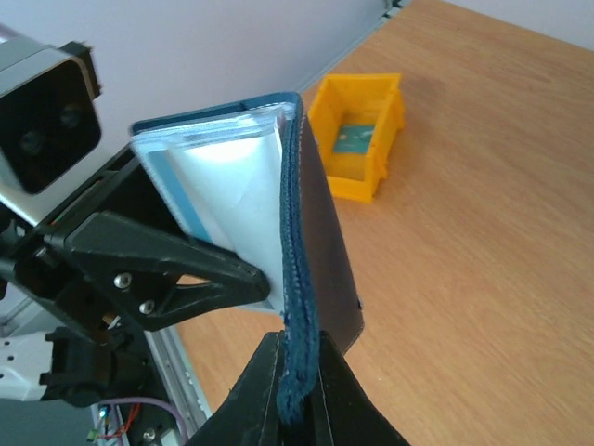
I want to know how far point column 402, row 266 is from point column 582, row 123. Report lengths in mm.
285 mm
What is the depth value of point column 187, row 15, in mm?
554 mm
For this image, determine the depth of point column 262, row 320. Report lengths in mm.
502 mm
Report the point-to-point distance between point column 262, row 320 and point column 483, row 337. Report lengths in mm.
272 mm
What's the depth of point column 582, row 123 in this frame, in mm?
449 mm
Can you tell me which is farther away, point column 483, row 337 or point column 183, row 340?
point column 183, row 340
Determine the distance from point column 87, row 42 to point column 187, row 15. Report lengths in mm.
150 mm
